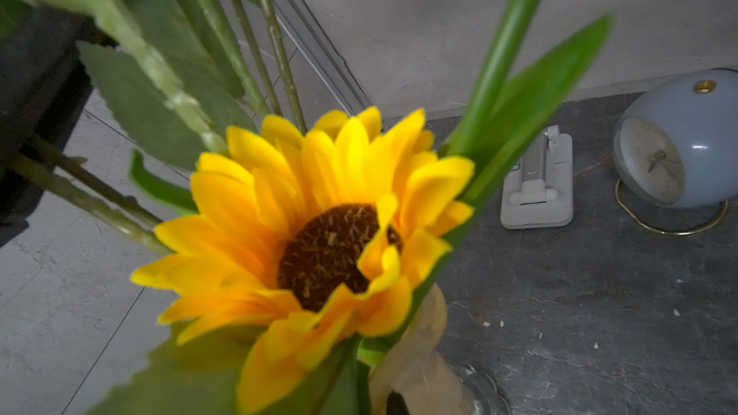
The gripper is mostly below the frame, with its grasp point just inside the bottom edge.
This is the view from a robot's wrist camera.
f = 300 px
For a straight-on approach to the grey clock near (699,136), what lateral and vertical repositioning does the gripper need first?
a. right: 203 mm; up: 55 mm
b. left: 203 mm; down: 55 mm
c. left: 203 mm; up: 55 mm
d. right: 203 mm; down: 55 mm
a.
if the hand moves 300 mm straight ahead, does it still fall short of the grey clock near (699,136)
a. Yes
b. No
b.
